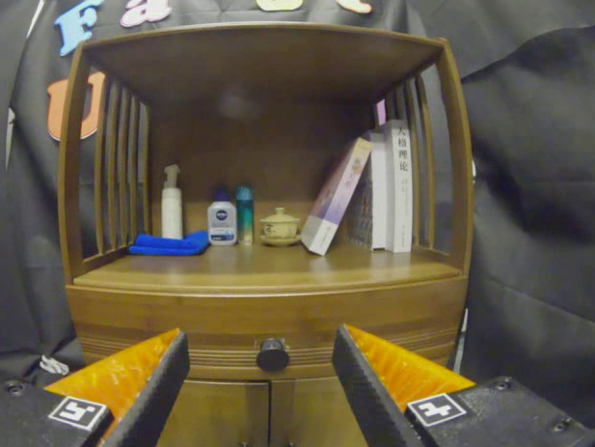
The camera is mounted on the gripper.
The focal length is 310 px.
Between the folded blue cloth at pixel x=168, y=244 and the small lidded pot at pixel x=280, y=226, how far is it, in inches?
About 8.7 inches.
From the camera's viewpoint, is the small lidded pot at pixel x=280, y=226 closer in than the brown wooden cabinet at pixel x=267, y=312?
No.
The folded blue cloth at pixel x=168, y=244 — depth, in inches?
About 20.8 inches.
In this picture, how far from the camera is the white pump bottle at pixel x=172, y=204, in inches?
About 24.3 inches.
For the point at x=101, y=268 and the point at x=400, y=153, which is farther from the camera?
The point at x=400, y=153.
